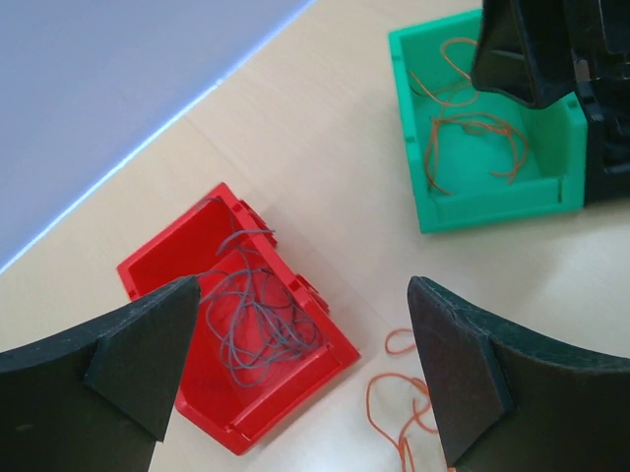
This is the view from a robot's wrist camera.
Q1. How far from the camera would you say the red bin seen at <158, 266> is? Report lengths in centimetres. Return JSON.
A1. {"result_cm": 34.0}

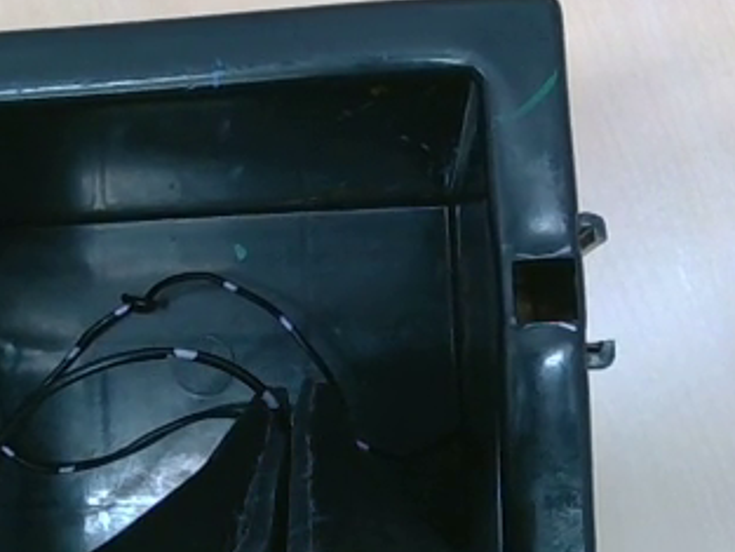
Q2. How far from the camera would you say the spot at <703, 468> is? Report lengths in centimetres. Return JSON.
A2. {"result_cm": 22.2}

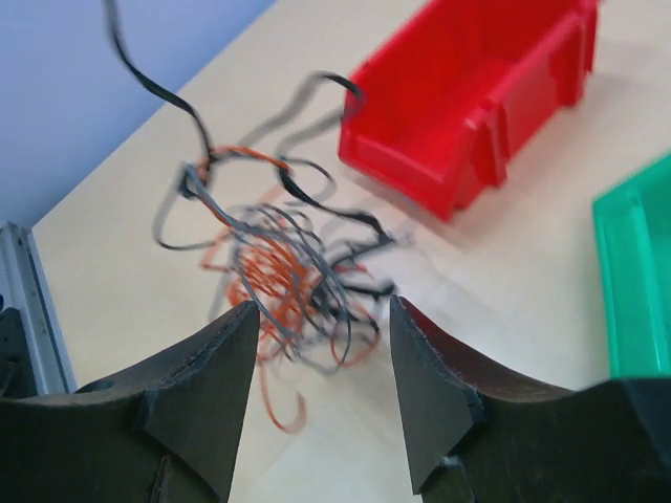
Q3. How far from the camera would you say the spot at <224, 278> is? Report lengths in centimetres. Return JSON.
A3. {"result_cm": 37.5}

